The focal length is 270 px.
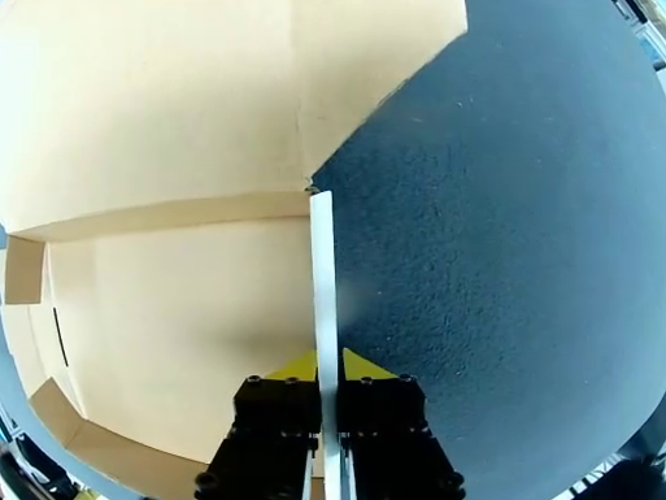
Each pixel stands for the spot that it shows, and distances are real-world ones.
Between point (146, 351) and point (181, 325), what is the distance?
0.03 metres

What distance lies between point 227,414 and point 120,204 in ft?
0.36

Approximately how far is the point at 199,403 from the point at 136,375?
0.04m

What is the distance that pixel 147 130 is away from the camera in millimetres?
95

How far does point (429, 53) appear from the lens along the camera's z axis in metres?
0.10

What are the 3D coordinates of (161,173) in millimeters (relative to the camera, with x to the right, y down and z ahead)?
(-72, -33, 96)

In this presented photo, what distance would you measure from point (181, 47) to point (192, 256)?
107mm

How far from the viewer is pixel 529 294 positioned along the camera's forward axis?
10.3 cm

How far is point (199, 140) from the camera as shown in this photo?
0.10 m

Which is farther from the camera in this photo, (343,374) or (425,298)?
(425,298)

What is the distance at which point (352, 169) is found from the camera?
10.4 cm

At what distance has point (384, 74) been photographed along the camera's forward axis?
0.337ft

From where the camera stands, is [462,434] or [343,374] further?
[462,434]

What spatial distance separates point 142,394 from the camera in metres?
0.10

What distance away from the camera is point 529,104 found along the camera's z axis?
10.0cm

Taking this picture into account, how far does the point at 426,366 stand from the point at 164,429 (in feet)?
0.46

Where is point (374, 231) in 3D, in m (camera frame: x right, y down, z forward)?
(0.016, -0.007, 0.104)

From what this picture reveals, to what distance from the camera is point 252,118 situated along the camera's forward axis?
9.9cm

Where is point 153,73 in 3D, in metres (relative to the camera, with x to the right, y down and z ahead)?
(-0.089, -0.089, 0.093)
